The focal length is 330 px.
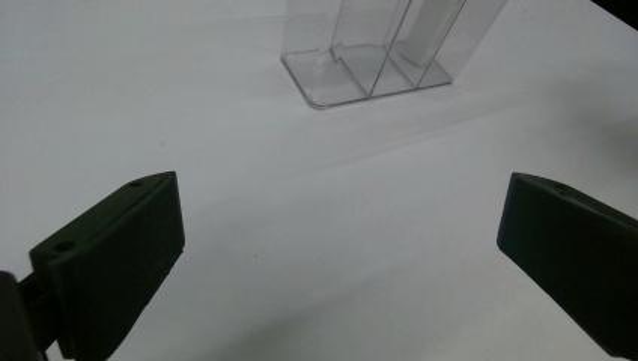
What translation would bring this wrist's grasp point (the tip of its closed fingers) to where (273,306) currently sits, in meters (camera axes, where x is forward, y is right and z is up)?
(0.023, -0.029, -0.045)

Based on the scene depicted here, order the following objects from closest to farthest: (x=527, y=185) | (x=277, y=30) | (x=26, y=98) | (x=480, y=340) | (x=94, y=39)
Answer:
(x=527, y=185), (x=480, y=340), (x=26, y=98), (x=94, y=39), (x=277, y=30)

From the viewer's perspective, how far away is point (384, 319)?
0.467 ft

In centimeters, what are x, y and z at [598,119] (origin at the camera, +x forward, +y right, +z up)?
(27.3, 23.5, 5.2)

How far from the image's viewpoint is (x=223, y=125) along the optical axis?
18.7cm

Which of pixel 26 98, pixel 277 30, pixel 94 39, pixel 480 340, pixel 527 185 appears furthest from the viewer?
pixel 277 30

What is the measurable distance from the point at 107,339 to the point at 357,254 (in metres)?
0.112

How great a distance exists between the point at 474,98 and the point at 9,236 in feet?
0.943

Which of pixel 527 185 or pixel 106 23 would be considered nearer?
pixel 527 185

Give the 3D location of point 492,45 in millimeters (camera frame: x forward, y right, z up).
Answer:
(310, 166, 129)

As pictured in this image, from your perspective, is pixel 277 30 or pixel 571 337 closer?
pixel 571 337

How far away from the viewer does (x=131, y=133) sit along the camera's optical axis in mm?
171

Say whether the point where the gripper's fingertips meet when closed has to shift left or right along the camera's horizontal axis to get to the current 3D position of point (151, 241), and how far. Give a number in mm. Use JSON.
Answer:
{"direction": "left", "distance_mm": 49}

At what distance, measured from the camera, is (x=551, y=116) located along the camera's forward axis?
0.261 metres

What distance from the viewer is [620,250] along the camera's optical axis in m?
0.064

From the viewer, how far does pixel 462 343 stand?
0.143 metres

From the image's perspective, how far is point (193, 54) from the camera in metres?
0.216

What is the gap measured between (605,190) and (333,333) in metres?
0.217

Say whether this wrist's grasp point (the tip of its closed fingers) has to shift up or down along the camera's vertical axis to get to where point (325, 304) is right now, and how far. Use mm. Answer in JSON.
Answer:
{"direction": "down", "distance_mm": 46}

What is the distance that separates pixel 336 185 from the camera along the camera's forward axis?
0.178 m

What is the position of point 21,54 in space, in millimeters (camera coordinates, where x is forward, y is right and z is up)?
(186, -170, 72)

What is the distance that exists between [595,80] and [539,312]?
0.898ft

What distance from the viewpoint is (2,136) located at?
0.154 metres

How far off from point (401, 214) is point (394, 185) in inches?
0.73

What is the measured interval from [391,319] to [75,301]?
0.398 ft

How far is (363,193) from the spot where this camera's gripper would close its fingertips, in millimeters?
67
